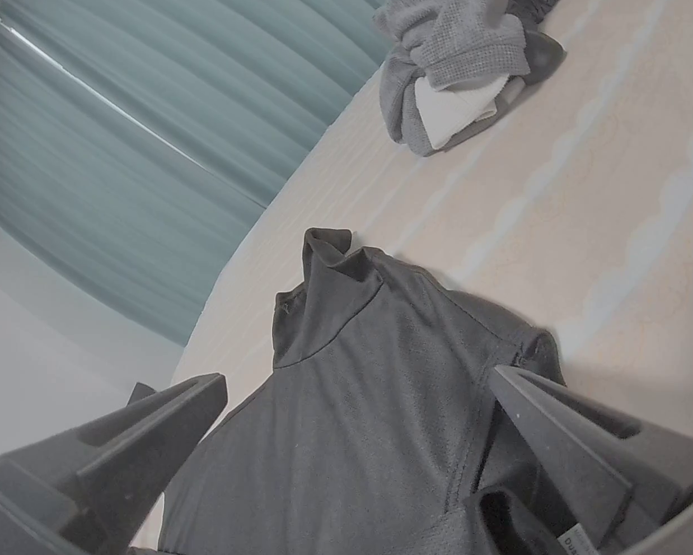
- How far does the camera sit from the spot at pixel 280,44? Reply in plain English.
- The camera is 1063 mm from the spot at pixel 280,44.
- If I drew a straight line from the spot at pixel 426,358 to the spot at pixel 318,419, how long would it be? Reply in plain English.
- Around 104 mm.
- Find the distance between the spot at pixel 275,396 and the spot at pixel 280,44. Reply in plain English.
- Roughly 1447 mm.
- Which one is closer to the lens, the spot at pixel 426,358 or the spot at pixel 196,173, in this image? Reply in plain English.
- The spot at pixel 426,358 is in front.
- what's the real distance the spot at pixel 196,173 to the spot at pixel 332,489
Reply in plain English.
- That's roughly 1671 mm.
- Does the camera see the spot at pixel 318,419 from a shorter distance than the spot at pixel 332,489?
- Nope.
